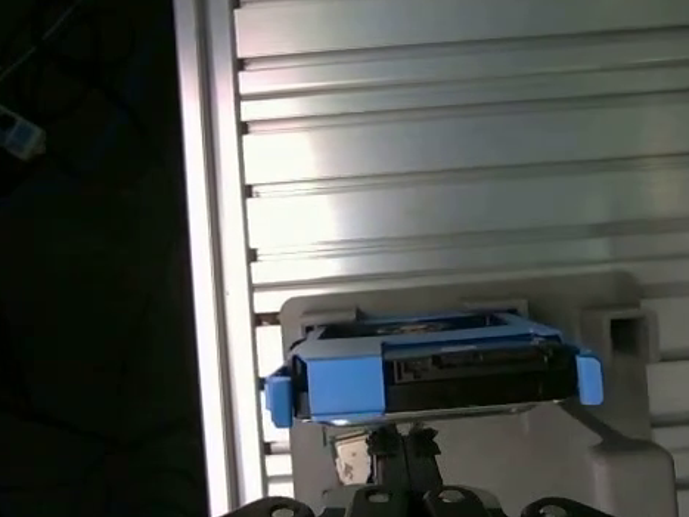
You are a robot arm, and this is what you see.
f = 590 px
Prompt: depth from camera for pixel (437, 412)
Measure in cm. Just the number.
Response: 20.5

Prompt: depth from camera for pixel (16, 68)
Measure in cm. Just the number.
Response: 118.4

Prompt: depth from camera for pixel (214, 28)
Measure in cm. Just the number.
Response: 36.1

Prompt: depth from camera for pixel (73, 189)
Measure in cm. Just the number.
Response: 117.7

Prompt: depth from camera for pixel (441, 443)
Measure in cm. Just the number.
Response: 34.8

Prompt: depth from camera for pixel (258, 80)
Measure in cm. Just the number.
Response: 36.0

